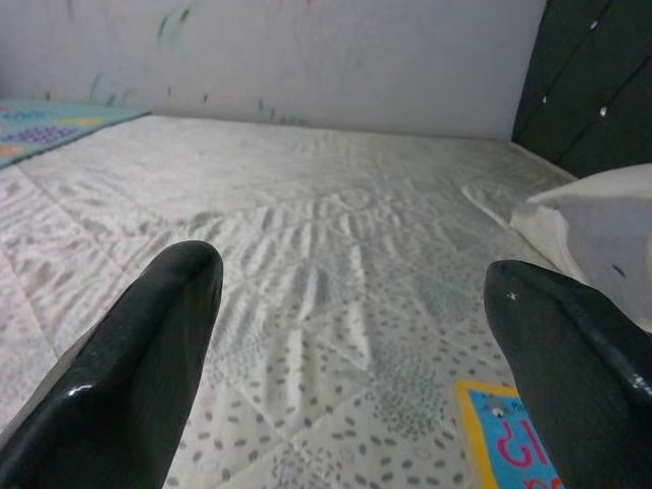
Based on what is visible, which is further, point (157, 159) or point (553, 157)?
point (553, 157)

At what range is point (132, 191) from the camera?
72.8 centimetres

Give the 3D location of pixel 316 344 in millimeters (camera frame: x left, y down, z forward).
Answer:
(14, 97, 397)

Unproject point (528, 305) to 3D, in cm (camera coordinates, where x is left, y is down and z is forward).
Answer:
(-4.0, 1.2, 8.3)

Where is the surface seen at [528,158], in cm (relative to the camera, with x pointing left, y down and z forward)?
(-55.9, -24.0, 116.5)

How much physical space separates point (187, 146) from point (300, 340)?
780 mm

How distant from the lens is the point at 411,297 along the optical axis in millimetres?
486

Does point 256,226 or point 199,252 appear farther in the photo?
point 256,226

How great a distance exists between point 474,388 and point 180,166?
0.737m

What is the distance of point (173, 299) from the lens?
2.87 inches

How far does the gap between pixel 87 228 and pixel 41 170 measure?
328 mm

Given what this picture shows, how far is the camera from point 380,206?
2.463 feet

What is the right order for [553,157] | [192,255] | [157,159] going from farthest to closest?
1. [553,157]
2. [157,159]
3. [192,255]

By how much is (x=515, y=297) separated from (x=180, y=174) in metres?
0.825

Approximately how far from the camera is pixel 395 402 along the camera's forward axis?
0.341 m

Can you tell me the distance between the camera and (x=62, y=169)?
81.5 centimetres

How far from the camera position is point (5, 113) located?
3.781ft

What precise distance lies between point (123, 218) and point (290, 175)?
35.2cm

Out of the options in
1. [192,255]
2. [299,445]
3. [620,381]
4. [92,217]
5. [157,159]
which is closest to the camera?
[620,381]

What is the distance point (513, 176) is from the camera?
992 millimetres

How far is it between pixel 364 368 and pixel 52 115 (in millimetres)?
1262

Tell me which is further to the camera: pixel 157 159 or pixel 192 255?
pixel 157 159

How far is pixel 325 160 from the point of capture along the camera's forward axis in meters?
1.001
